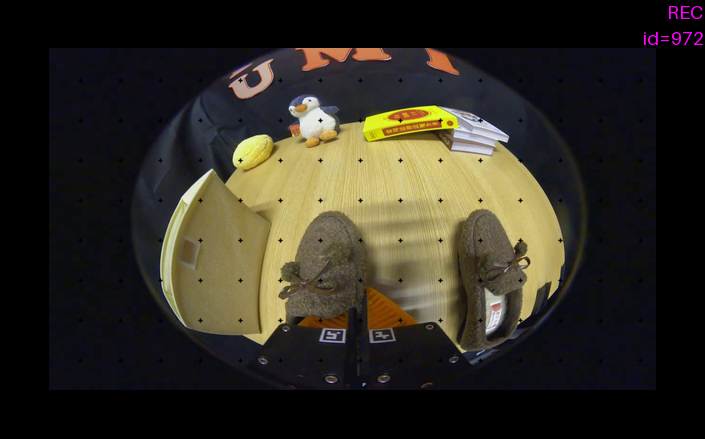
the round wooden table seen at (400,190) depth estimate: 27.5 centimeters
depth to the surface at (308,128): 38.3 centimeters
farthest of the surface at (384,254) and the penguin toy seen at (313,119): the penguin toy seen at (313,119)
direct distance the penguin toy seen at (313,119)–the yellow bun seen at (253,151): 24.1 centimeters
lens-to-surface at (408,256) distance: 21.1 centimeters
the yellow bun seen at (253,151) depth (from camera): 39.2 centimeters
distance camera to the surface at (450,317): 14.8 centimeters
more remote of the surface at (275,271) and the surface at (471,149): the surface at (471,149)
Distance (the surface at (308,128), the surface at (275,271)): 46.7 centimeters
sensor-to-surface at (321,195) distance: 30.7 centimeters
